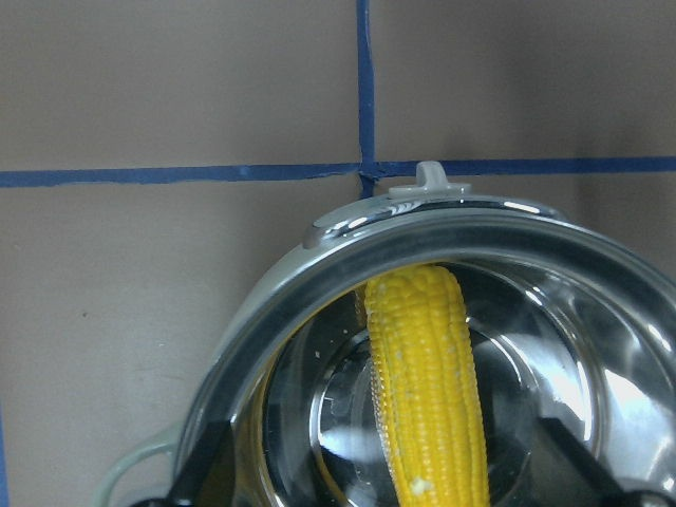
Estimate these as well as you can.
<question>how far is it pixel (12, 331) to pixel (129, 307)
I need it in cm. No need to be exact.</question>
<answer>About 8cm apart.</answer>
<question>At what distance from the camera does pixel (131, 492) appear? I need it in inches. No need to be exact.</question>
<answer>About 13in from the camera.</answer>
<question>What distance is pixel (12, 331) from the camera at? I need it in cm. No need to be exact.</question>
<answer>Approximately 33cm.</answer>
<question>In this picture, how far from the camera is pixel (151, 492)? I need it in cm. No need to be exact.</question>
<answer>Looks like 34cm.</answer>
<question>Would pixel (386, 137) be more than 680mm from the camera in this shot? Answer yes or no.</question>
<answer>No</answer>
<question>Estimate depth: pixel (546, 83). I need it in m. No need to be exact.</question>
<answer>About 0.33m from the camera.</answer>
